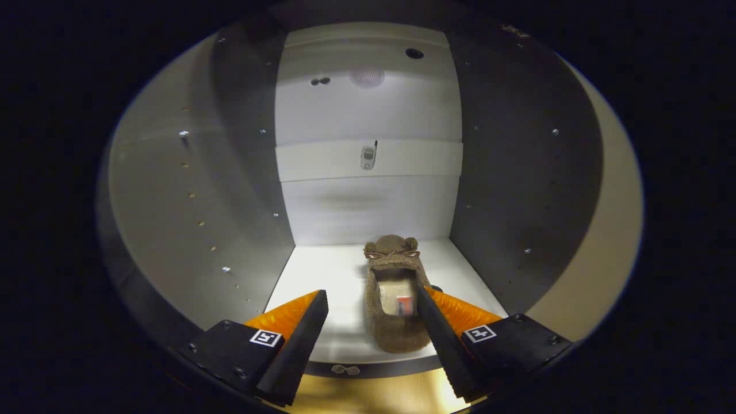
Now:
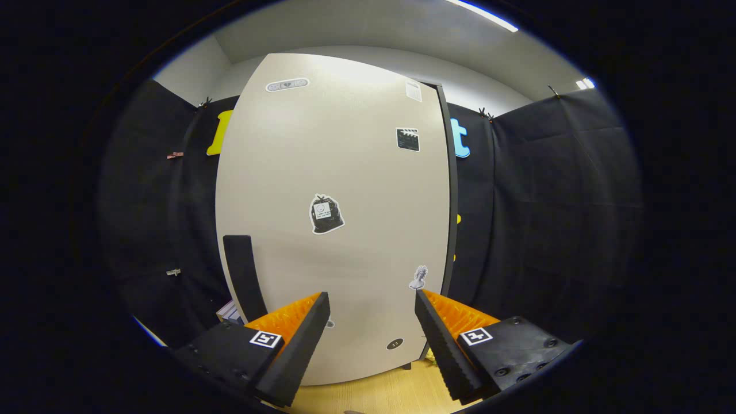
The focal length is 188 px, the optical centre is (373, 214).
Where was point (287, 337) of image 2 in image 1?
on the gripper
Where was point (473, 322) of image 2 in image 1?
on the gripper
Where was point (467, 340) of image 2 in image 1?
on the gripper
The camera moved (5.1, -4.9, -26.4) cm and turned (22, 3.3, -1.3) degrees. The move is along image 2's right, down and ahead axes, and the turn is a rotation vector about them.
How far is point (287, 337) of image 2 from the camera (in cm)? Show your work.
Match in image 1: it moves with the camera, so can't triangulate
Depth by eye ≈ 7.4 cm
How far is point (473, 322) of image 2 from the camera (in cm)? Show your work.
Match in image 1: it moves with the camera, so can't triangulate
Depth by eye ≈ 8.0 cm
